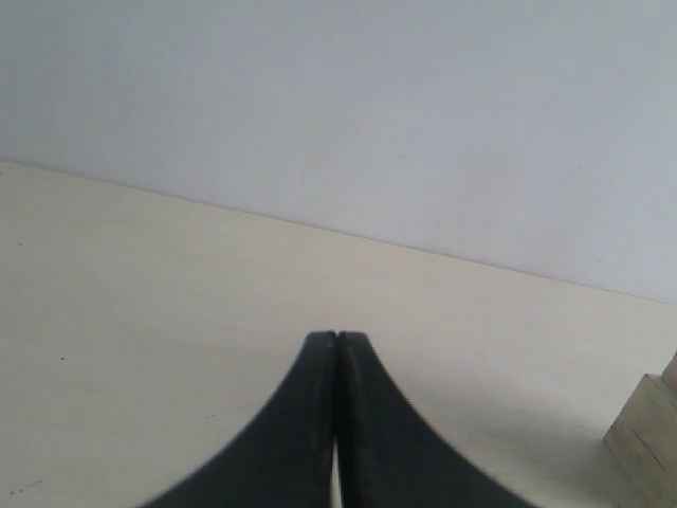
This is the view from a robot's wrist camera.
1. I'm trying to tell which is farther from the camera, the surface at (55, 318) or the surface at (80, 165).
the surface at (80, 165)
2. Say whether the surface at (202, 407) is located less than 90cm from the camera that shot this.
yes
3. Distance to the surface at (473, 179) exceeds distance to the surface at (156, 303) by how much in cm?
20.3cm
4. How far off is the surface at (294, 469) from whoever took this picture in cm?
6.6cm
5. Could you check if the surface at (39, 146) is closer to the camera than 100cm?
yes
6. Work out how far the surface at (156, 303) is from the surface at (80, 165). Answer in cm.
29.0cm
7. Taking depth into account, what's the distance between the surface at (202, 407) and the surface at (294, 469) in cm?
35.3cm
